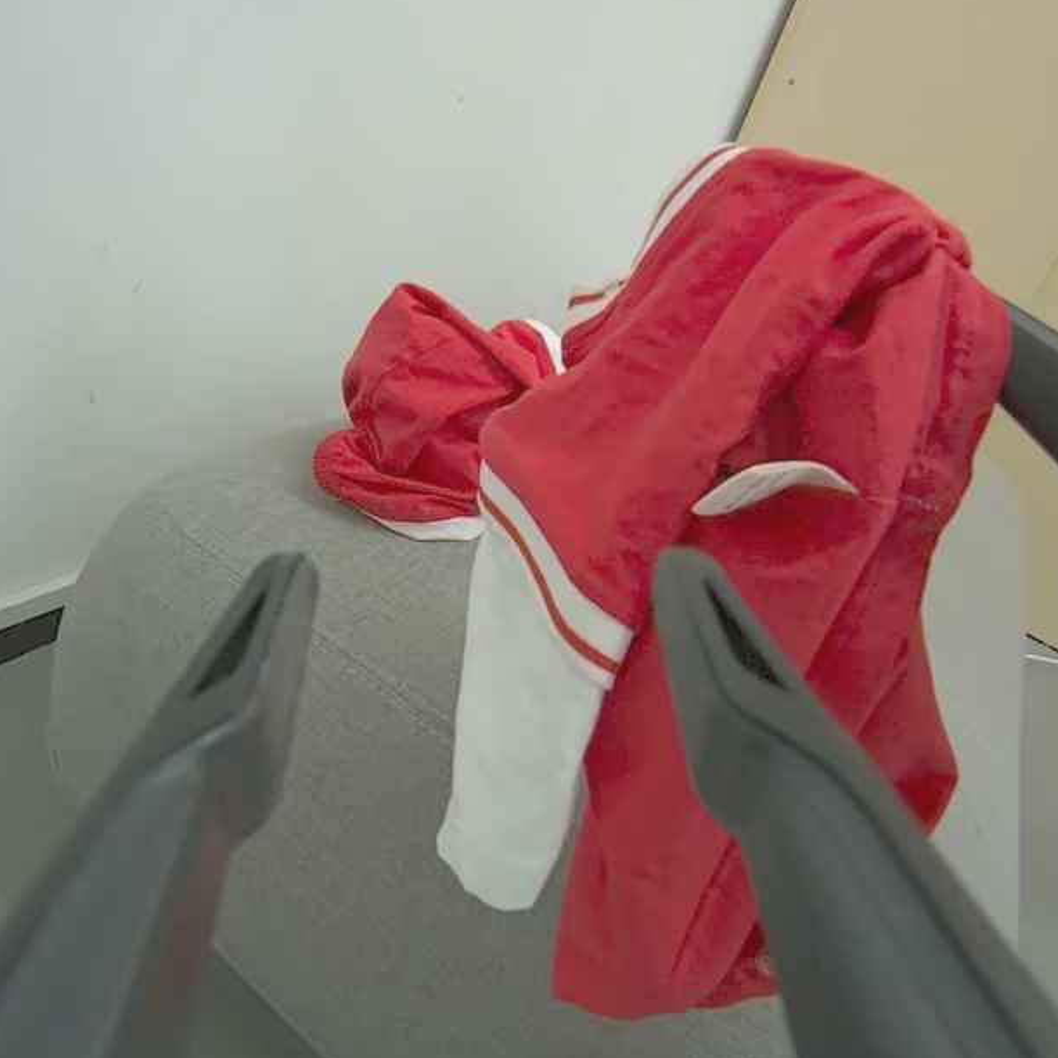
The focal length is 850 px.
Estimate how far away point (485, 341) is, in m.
0.488
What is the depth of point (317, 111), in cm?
76.8
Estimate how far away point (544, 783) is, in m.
0.238
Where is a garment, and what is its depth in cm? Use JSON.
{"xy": [437, 371], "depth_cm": 49.1}
